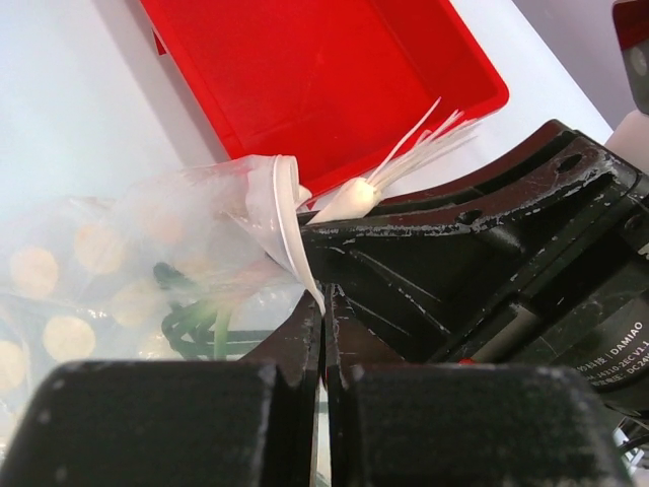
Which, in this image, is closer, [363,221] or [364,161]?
[363,221]

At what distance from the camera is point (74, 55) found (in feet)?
1.259

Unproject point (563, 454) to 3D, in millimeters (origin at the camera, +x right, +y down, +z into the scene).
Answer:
(18, 16, 29)

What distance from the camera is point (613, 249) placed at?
0.116 m

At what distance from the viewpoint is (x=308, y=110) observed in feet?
1.417

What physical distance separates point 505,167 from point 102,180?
34.7 cm

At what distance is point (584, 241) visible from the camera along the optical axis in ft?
0.383

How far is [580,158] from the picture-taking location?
0.121 m

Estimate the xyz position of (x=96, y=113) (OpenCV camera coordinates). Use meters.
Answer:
(-0.216, -0.123, 0.375)

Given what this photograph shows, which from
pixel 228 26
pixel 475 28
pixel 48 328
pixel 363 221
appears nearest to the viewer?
pixel 363 221

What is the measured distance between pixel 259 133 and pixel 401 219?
11.91 inches

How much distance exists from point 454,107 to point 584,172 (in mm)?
378

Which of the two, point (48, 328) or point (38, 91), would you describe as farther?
point (38, 91)

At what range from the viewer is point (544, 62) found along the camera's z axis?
0.550m

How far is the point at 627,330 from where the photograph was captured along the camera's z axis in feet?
0.430

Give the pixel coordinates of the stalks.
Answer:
[200, 318]

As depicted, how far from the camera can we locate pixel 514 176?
0.143m
